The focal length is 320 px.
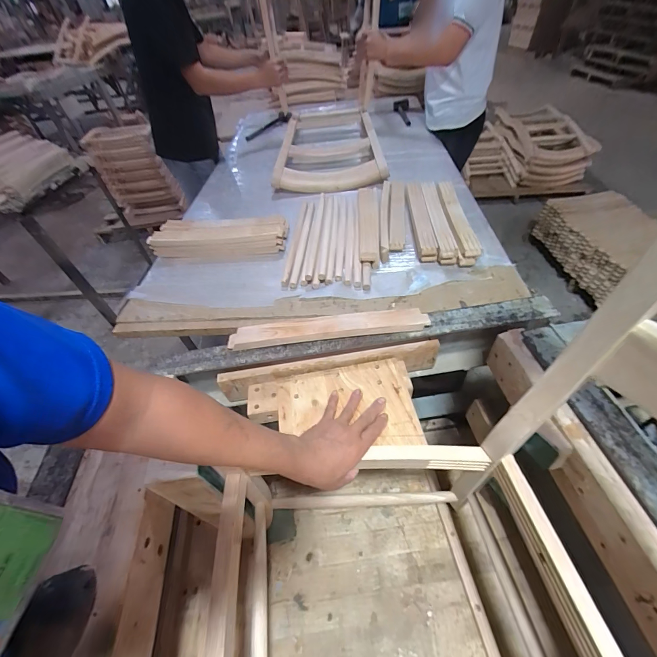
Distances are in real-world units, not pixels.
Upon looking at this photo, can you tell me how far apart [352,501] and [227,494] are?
31.5cm

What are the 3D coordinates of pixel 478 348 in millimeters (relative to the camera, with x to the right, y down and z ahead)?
(337, 45, 714)

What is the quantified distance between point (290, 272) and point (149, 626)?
70.0 centimetres

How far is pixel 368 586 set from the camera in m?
0.71

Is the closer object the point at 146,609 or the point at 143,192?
the point at 146,609

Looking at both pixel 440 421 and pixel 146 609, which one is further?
pixel 440 421

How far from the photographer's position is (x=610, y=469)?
1.442 feet

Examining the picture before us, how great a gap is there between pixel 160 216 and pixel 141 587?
8.618ft

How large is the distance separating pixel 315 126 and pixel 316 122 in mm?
25

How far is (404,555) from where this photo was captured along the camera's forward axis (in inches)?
29.34

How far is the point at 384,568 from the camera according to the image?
732mm

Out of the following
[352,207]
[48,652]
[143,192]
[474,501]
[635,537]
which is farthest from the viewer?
[143,192]

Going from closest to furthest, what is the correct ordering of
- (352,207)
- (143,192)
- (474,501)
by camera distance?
(474,501)
(352,207)
(143,192)

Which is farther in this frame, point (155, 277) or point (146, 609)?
point (155, 277)

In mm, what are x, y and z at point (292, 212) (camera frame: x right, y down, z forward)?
(-122, -395, 1079)

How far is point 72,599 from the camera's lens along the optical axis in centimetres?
36.4

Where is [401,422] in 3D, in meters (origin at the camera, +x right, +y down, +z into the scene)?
(0.123, 0.160, 0.539)

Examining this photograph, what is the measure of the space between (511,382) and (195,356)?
0.61 m

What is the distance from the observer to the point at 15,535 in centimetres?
19.2

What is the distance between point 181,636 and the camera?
637mm

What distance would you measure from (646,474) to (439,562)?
0.49 meters

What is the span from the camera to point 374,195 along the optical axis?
3.584 feet

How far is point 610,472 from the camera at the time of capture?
43.8cm
